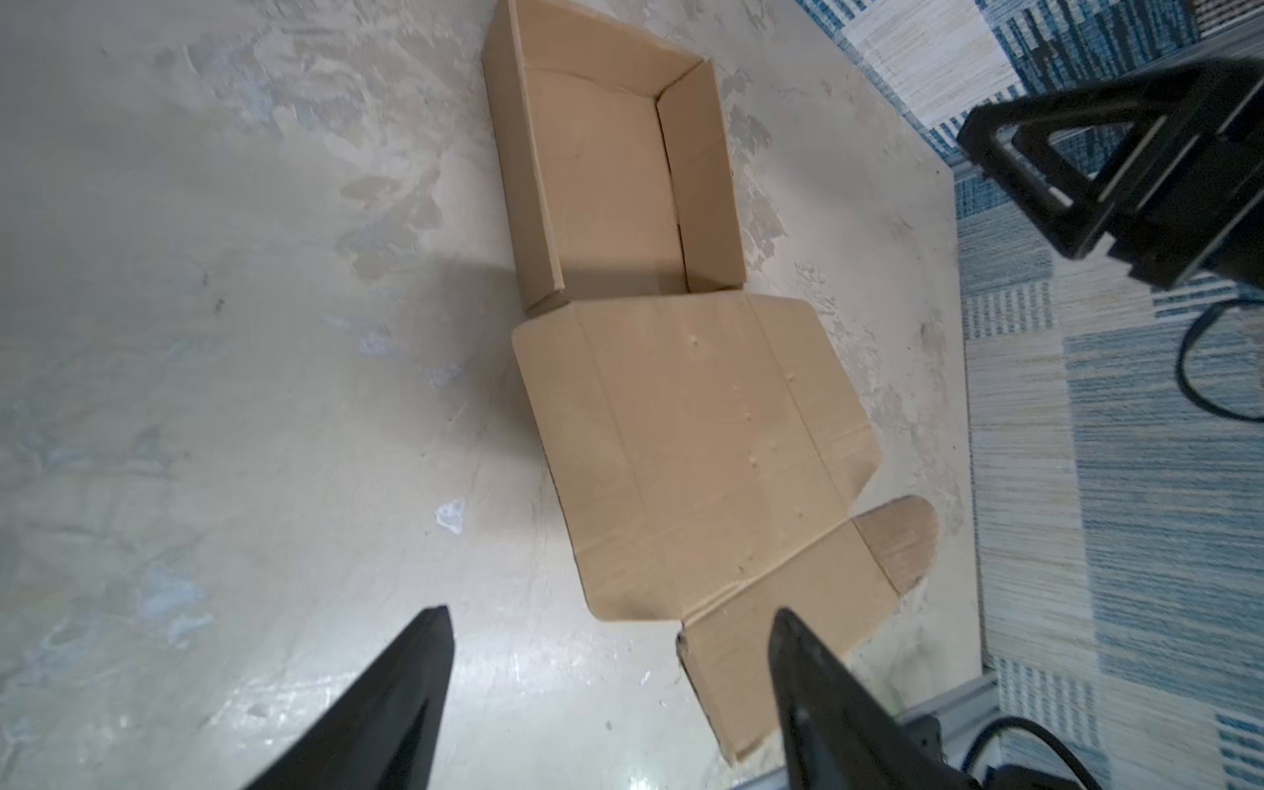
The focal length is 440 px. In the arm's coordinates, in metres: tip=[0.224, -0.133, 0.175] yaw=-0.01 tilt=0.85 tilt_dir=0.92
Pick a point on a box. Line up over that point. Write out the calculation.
Box: at (683, 438)
Where the gripper would land: (421, 540)
Gap right in the picture ≈ 0.107 m
Gap up in the picture ≈ 0.047 m
Picture right, in the arm's axes = (cos(yaw), sin(yaw)) = (cos(-0.01), sin(-0.01)) = (1.000, -0.010)
Picture up, in the arm's axes = (-sin(yaw), cos(yaw)) = (0.010, 1.000)
Move = gap right * picture right + gap up * picture up = 0.107 * (1.000, -0.010) + 0.047 * (0.010, 1.000) = (0.107, 0.046) m
New position = tip + move = (0.224, -0.133) + (0.107, 0.046) = (0.331, -0.087) m
Distance to move = sqrt(0.107^2 + 0.046^2) = 0.116 m
Lined up before moving (within 0.02 m)? 0.116 >= 0.02, so no
